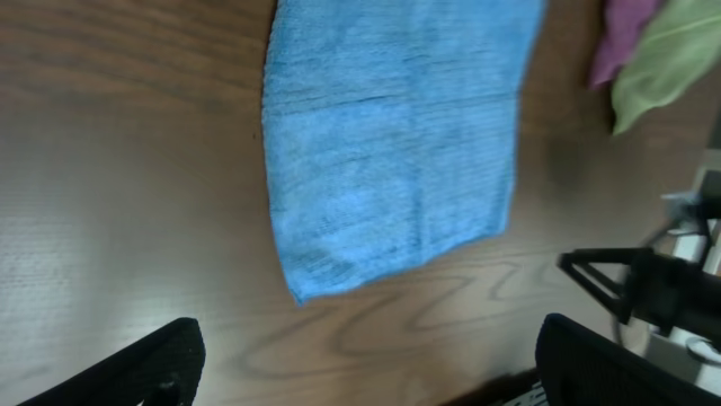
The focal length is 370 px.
For the TCP to aim directly at the cloth @ <394, 72>, the required in-plane correction is 28 millimeters right and 33 millimeters up.
The z-distance from the camera to the cloth @ <394, 72> is 328 millimeters.
